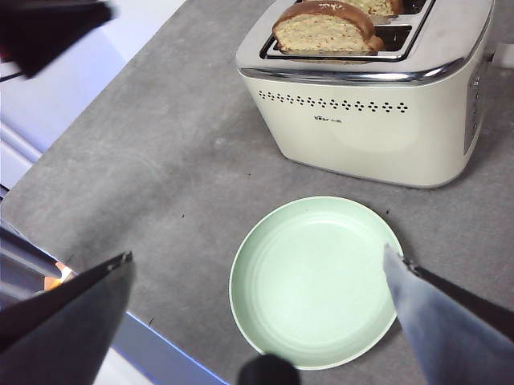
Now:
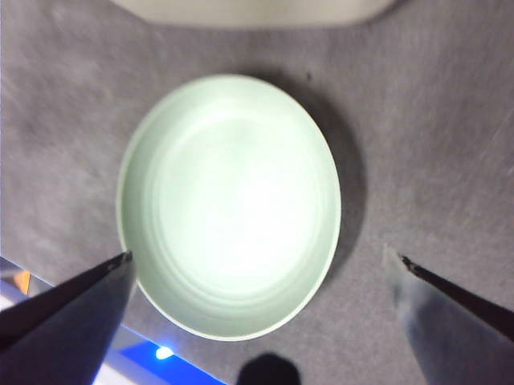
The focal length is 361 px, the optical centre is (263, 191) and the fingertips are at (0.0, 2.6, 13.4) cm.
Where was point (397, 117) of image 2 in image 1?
[444, 246]
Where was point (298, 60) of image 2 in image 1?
[381, 201]
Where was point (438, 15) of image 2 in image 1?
[472, 196]
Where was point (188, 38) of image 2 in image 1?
[309, 175]
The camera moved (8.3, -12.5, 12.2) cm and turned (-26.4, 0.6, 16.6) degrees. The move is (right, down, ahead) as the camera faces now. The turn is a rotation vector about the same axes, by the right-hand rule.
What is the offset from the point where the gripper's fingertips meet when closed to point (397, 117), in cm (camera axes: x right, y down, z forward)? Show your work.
In image 1: (444, 246)
Lens distortion: small
With the camera's turn undone = (444, 246) rotated by (26.4, -0.6, -16.6) degrees = (436, 19)
Disparity in y = 19 − 117 = -98 px
Pixels from centre = 19 − 191 = -172 px
Depth = (focal length × move down − pixels from centre × move ahead) ÷ disparity = (361 × (-12.5) − (-172) × 12.2) ÷ (-98) = (-4512.5 − (-2098.4)) ÷ (-98) = -2414.1 ÷ (-98) = 24.6 cm
Right of the camera = (x − centre x) × depth ÷ focal length = (397 − 263) × 24.6 ÷ 361 = 9.1 cm
Down from the camera = (y − centre y) × depth ÷ focal length = (117 − 191) × 24.6 ÷ 361 = -5.0 cm
Offset = (right, down, depth) − fingertips = (9.1, -5.0, 24.6) − (0.0, 2.6, 13.4) = (9.1, -7.6, 11.2) cm
If I closed now, would that point be between the fingertips? no
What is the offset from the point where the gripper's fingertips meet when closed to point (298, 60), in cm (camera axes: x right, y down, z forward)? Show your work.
In image 1: (381, 201)
Lens distortion: small
With the camera's turn undone = (381, 201) rotated by (26.4, -0.6, -16.6) degrees = (363, -13)
Disparity in y = -13 − 60 = -73 px
Pixels from centre = -13 − 191 = -204 px
Depth = (focal length × move down − pixels from centre × move ahead) ÷ disparity = (361 × (-12.5) − (-204) × 12.2) ÷ (-73) = (-4512.5 − (-2488.8)) ÷ (-73) = -2023.7 ÷ (-73) = 27.7 cm
Right of the camera = (x − centre x) × depth ÷ focal length = (298 − 263) × 27.7 ÷ 361 = 2.7 cm
Down from the camera = (y − centre y) × depth ÷ focal length = (60 − 191) × 27.7 ÷ 361 = -10.1 cm
Offset = (right, down, depth) − fingertips = (2.7, -10.1, 27.7) − (0.0, 2.6, 13.4) = (2.7, -12.7, 14.3) cm
If I closed now, would that point be between the fingertips? no
